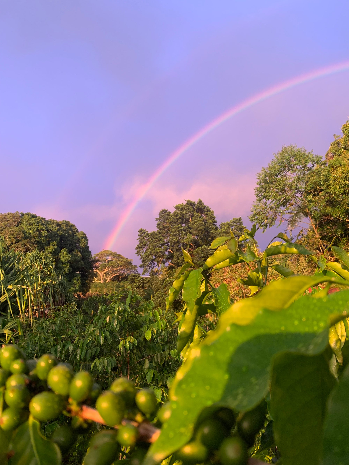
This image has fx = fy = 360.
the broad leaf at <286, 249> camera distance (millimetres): 809
